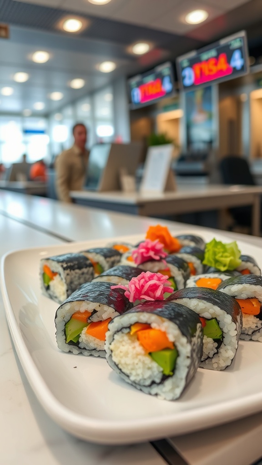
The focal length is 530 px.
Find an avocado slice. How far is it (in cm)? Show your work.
Pixel: (166, 360)
Opposite edges: (160, 350), (172, 373)
Span in pixels = √((172 - 160)² + (373 - 350)²) = 26 px
True span ≈ 1.4 cm
Distance from the camera = focal length · true span / span in pixels = 530 · 1.4 / 26 = 28.5 cm
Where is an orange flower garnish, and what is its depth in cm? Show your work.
Pixel: (163, 238)
Opposite edges: (148, 227), (179, 249)
Span in pixels = √((179 - 148)² + (249 - 227)²) = 38 px
True span ≈ 3.4 cm
Distance from the camera = focal length · true span / span in pixels = 530 · 3.4 / 38 = 47.4 cm
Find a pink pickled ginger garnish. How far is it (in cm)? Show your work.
Pixel: (146, 287)
Opposite edges: (111, 288), (169, 284)
Span in pixels = √((169 - 111)² + (288 - 284)²) = 58 px
True span ≈ 3.5 cm
Distance from the camera = focal length · true span / span in pixels = 530 · 3.5 / 58 = 32.0 cm
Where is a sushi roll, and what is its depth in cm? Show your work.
Pixel: (155, 348)
Opposite edges: (108, 331), (199, 363)
Span in pixels = √((199 - 108)² + (363 - 331)²) = 96 px
True span ≈ 5.0 cm
Distance from the camera = focal length · true span / span in pixels = 530 · 5.0 / 96 = 27.6 cm
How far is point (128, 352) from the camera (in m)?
0.284
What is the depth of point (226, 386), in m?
0.279
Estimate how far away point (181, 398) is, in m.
0.268
